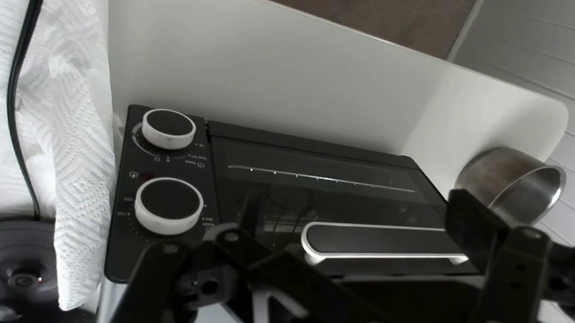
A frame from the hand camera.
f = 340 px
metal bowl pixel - (506, 184)
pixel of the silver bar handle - (381, 240)
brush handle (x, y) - not in this picture
